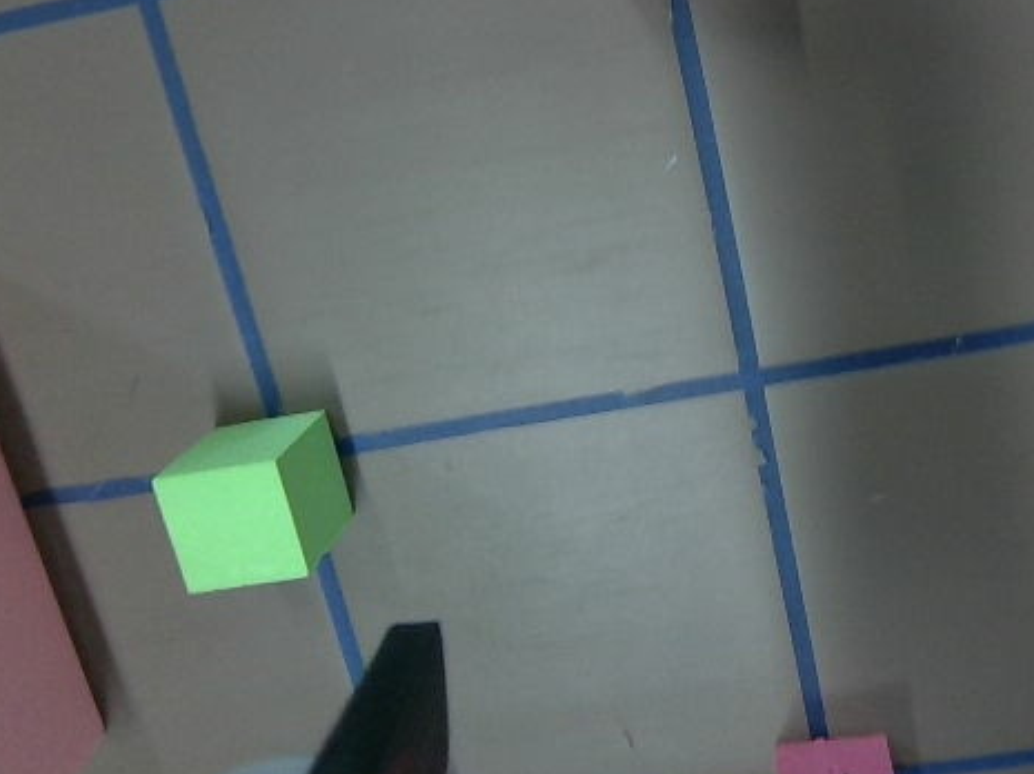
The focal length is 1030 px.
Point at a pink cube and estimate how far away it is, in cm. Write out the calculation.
Pixel: (848, 768)
Edge pixels: (777, 768), (892, 768)
Apparent size = 892 - 777 = 115 px
Real size ≈ 5.9 cm
Distance from the camera = focal length * real size / apparent size = 1030 * 5.9 / 115 = 52.8 cm
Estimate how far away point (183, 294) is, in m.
0.51
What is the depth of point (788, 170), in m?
0.48
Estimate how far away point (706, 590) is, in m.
0.53
